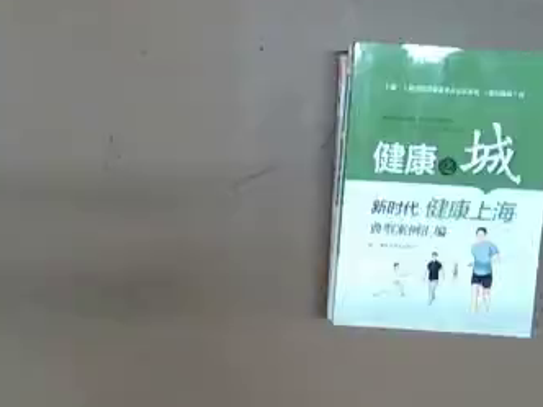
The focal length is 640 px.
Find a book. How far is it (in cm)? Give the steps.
Pixel: (445, 129)
Edge pixels: (436, 330), (452, 48)
Size in pixels = sqrt((452 - 436)^2 + (330 - 48)^2) = 282 px
Actual size ≈ 23.9 cm
Distance from the camera = focal length * actual size / size in pixels = 640 * 23.9 / 282 = 54.2 cm
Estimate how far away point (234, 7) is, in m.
0.551
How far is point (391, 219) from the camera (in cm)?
53.6
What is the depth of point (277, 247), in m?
0.580
